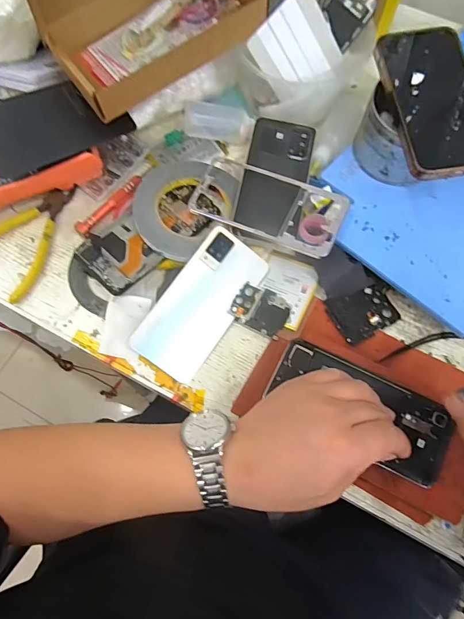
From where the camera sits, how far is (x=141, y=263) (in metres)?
0.412

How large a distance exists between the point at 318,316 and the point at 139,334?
0.181m

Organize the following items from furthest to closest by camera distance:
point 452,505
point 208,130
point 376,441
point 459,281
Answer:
point 208,130 > point 459,281 > point 452,505 > point 376,441

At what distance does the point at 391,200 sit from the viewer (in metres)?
0.441

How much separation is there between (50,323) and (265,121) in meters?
0.335

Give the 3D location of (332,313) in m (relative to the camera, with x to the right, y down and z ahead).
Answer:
(0.103, 0.007, 0.405)

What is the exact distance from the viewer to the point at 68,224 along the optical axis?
0.458 m

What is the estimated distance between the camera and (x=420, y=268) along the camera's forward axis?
41.0 cm

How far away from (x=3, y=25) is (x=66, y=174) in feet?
0.483

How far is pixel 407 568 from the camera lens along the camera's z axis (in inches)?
19.02

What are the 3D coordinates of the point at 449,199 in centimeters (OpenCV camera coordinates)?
(23.1, -11.3, 44.1)

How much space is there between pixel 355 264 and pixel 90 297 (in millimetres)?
283

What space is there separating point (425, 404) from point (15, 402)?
1.224 metres

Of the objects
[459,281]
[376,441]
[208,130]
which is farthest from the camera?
[208,130]

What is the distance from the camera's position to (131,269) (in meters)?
0.407

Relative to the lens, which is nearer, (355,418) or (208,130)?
(355,418)

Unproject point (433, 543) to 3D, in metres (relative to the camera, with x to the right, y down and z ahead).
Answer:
(0.179, 0.209, 0.327)

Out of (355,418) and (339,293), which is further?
(339,293)

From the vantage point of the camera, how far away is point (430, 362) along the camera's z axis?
39.0cm

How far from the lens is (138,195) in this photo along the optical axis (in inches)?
17.37

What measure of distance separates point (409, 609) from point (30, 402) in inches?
45.15

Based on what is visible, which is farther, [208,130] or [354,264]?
[208,130]

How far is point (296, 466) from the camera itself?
0.247 m
